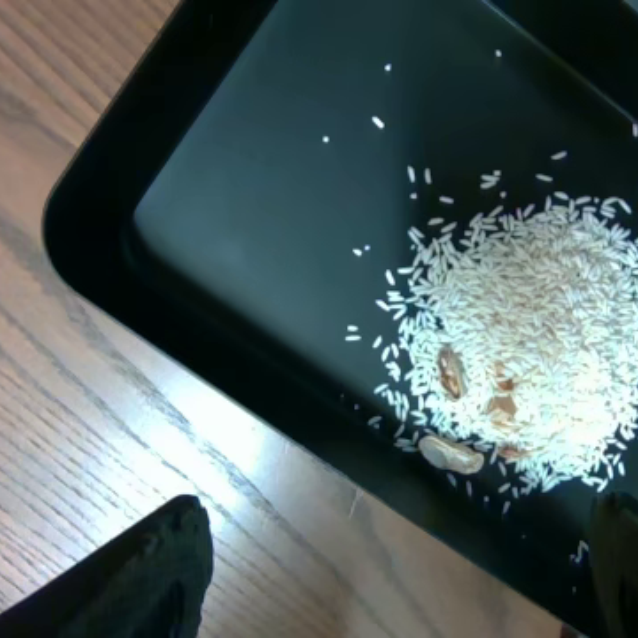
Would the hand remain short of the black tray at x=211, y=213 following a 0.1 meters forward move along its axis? yes
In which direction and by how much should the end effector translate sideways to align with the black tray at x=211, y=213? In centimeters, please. 7.3 to the left
